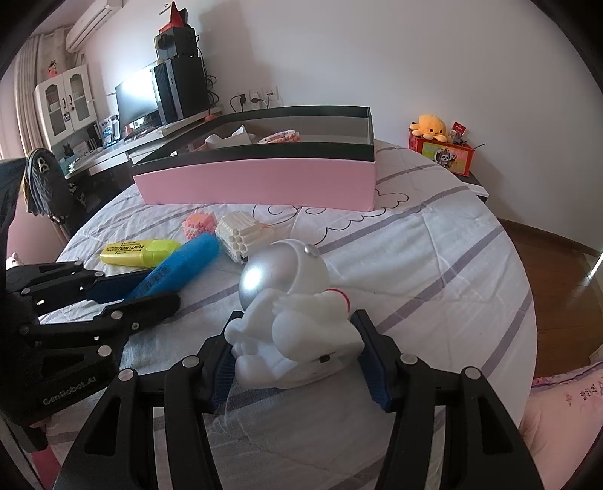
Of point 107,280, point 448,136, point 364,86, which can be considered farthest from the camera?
point 364,86

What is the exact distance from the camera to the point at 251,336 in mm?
83

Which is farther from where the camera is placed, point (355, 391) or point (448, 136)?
point (448, 136)

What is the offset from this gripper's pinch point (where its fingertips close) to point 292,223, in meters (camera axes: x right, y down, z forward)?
(-0.005, -0.064, 0.055)

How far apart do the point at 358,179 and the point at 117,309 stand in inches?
7.39

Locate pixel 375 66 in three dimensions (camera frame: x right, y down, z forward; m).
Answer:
(0.397, -0.972, 0.827)

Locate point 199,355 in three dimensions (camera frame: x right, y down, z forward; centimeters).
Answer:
(-3.8, 3.8, 8.0)

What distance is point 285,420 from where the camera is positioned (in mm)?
82

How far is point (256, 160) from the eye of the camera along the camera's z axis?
182mm

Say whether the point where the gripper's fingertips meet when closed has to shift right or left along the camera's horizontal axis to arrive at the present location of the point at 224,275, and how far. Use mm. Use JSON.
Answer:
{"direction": "left", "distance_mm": 50}

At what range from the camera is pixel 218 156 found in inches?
7.45

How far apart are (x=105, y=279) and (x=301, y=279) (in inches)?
5.11

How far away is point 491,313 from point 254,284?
0.139m

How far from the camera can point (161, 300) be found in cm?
12.0

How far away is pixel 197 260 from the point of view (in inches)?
5.87

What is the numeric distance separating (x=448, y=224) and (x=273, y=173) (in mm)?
154

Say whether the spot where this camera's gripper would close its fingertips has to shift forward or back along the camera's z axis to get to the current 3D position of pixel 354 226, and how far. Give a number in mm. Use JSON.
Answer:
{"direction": "forward", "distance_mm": 44}

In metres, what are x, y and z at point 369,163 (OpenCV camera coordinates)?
(0.055, -0.072, 0.160)

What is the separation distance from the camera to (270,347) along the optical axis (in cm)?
8.1

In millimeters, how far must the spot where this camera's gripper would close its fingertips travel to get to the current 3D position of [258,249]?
54

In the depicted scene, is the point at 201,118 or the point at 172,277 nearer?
the point at 172,277

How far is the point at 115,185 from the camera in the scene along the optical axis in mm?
1387

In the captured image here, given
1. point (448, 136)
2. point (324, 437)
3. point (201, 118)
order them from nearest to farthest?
point (324, 437)
point (448, 136)
point (201, 118)

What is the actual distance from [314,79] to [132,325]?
1.316 m

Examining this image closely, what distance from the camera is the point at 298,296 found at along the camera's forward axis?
0.086 m

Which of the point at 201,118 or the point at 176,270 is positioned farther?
the point at 201,118

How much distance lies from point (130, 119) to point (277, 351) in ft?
6.244
